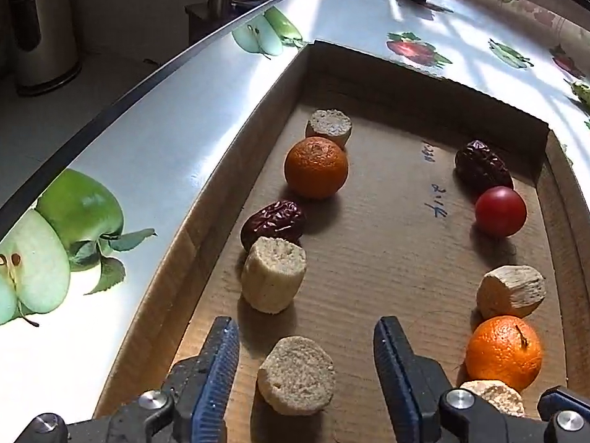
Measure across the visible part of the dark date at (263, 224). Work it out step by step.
Actual span ≈ 2.9 cm
Edges: (241, 227), (304, 219)
Span in the image = √((304 − 241)² + (227 − 219)²) = 64 px
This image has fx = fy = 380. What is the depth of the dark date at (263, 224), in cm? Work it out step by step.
Distance = focal length × actual span ÷ span in the image = 380 × 2.9 ÷ 64 = 17.2 cm
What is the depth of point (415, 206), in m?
0.21
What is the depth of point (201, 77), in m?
0.23
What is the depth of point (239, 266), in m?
0.17
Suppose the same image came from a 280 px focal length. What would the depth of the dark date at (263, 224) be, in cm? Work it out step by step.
Distance = focal length × actual span ÷ span in the image = 280 × 2.9 ÷ 64 = 12.7 cm
